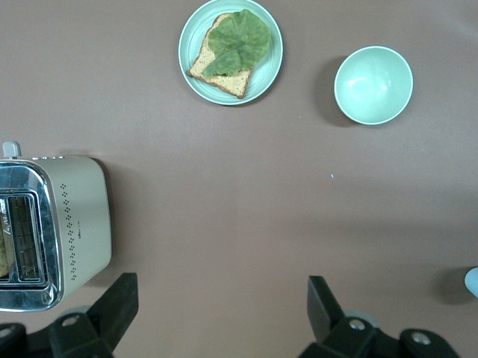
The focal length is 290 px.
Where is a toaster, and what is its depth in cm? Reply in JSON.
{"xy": [55, 233], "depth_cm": 45.3}
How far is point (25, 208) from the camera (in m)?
0.454
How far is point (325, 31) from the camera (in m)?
0.546
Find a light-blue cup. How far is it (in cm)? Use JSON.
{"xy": [374, 78], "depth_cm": 53.6}
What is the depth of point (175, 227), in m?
0.613
